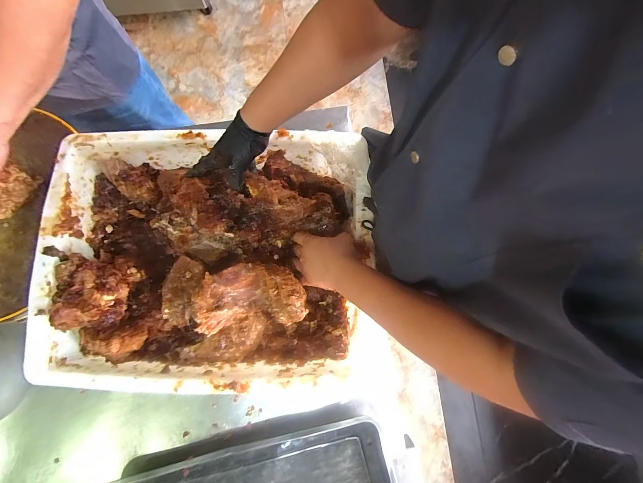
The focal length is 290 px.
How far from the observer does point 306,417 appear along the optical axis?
2.022ft

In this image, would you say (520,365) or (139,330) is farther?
(139,330)

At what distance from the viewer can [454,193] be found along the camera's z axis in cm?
28.0

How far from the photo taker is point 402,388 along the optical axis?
1455mm

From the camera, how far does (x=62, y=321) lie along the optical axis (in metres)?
0.498

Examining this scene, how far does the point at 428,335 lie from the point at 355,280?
12.7 centimetres

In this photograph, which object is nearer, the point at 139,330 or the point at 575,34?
the point at 575,34

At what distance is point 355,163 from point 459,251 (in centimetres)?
28.9

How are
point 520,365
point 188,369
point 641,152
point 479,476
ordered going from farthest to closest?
point 479,476 → point 188,369 → point 520,365 → point 641,152

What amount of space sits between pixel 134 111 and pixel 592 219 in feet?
3.413

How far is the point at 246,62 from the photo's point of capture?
67.03 inches

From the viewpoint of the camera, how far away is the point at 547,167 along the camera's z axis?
18.1cm

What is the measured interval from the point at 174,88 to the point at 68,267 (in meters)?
1.440

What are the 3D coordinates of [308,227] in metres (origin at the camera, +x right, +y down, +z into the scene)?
(-0.023, -0.025, 0.535)

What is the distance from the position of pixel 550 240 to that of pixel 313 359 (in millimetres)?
465

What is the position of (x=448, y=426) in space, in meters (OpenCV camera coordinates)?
(0.628, 0.912, 1.446)

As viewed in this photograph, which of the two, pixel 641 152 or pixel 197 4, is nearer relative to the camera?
pixel 641 152

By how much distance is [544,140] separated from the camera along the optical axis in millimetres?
177

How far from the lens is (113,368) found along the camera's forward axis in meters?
0.520

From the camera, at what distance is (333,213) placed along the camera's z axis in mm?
546

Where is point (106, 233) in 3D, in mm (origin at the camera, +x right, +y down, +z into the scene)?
(-439, -17, 600)

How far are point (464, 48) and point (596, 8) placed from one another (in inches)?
3.08

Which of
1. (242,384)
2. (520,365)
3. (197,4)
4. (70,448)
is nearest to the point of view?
(520,365)
